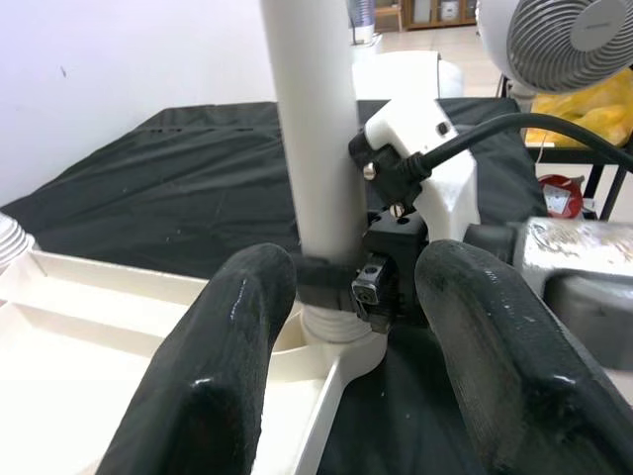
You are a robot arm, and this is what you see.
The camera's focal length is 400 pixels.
what depth is the leg at (312, 119) at
(A) 17.8 cm (B) 49.6 cm (C) 29.7 cm
(A) 17.8 cm
How far away from the viewer does the fan at (564, 41) sit?
(A) 51.0 cm (B) 26.1 cm
(A) 51.0 cm
I need the actual distance from the surface at (203, 148) to the fan at (564, 41), not the on-screen one.
(A) 49.5 cm (B) 86.9 cm (C) 28.2 cm
(A) 49.5 cm
distance from camera to the surface at (401, 423)?
(A) 21.0 cm (B) 14.7 cm
(A) 21.0 cm
Can you tell me which is farther away, the surface at (203, 148) or the surface at (68, 264)?
(A) the surface at (203, 148) (B) the surface at (68, 264)
(A) the surface at (203, 148)
